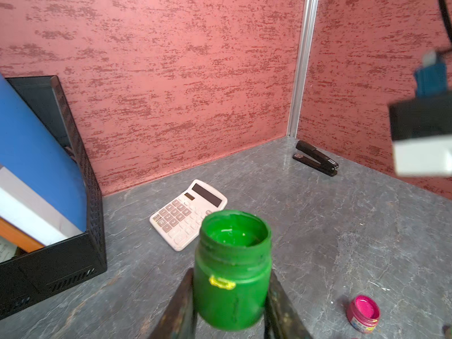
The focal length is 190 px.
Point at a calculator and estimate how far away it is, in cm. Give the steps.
Pixel: (188, 214)
Endpoints: (162, 236), (215, 189)
Size in pixels = √((215 - 162)² + (236 - 189)²) = 71 px
Actual size ≈ 14.8 cm
Distance from the camera = focal length · actual size / size in pixels = 190 · 14.8 / 71 = 39.6 cm
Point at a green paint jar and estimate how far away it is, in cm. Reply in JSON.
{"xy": [232, 264], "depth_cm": 6.4}
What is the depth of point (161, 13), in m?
0.454
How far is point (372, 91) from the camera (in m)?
0.620
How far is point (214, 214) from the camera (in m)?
0.079
